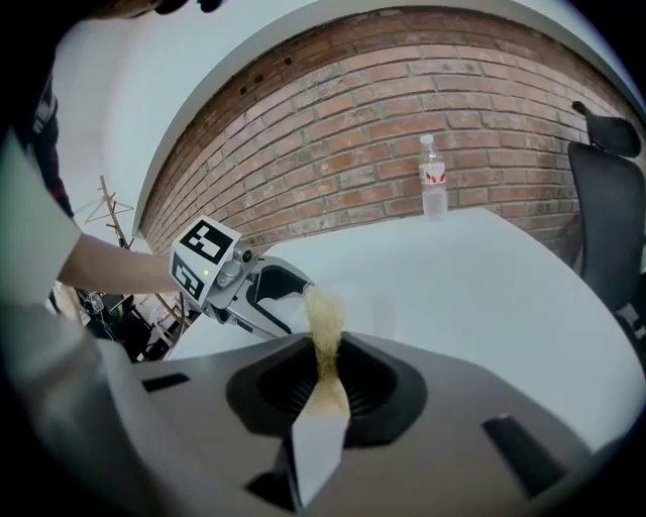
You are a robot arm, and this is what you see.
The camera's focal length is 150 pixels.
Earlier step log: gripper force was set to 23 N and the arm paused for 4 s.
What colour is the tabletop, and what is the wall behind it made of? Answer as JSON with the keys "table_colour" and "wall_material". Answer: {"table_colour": "white", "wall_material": "brick"}
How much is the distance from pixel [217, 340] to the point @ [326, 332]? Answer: ~10.7 inches
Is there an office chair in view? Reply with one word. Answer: Yes
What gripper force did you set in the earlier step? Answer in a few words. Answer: 23 N
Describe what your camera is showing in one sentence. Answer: A gripper is close to a pale yellow, bristly item with a white lower end, while a person's arm reaches in with another device bearing black-and-white markers, near a white table with a clear bottle in front of a brick wall.
